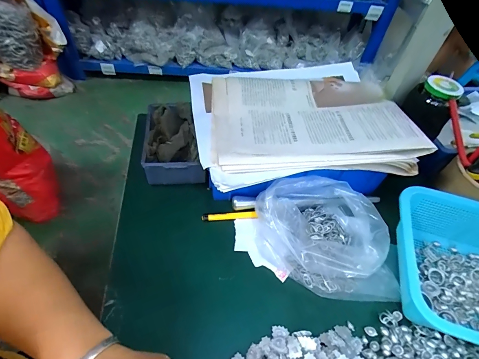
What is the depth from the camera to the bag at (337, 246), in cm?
37.1
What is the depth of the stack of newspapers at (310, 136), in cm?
41.5
